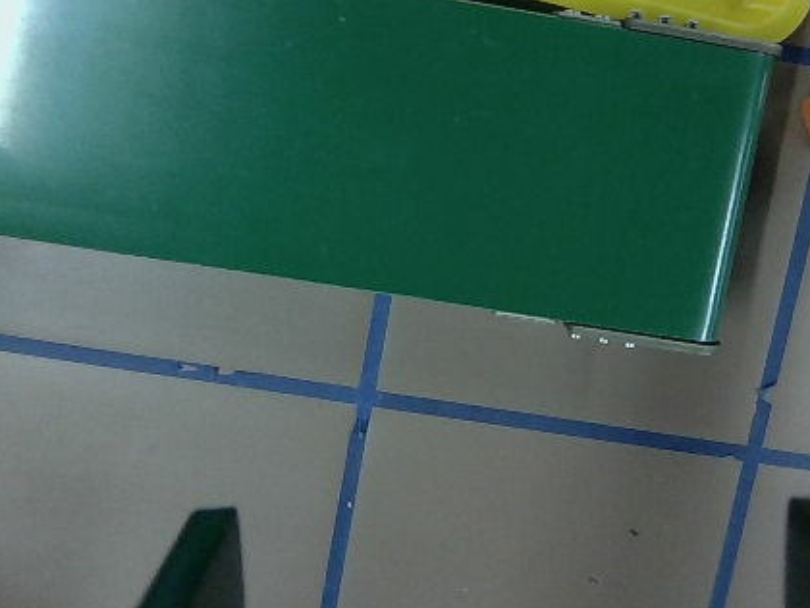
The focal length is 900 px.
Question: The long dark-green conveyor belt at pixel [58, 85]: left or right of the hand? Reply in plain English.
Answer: Relative to the gripper, the long dark-green conveyor belt is on the left.

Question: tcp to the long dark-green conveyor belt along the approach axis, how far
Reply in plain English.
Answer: Counting only the direction the gripper points, the long dark-green conveyor belt is ahead of the jaw tips by 28.0 cm.

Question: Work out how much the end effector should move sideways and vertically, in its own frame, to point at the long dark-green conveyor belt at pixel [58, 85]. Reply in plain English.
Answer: The sideways and vertical offset from the gripper's axis to the long dark-green conveyor belt at pixel [58, 85] is 19.6 cm left and 8.2 cm up.

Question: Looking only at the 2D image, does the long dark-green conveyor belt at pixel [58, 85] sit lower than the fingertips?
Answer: No.

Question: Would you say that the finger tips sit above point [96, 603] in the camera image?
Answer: Yes.

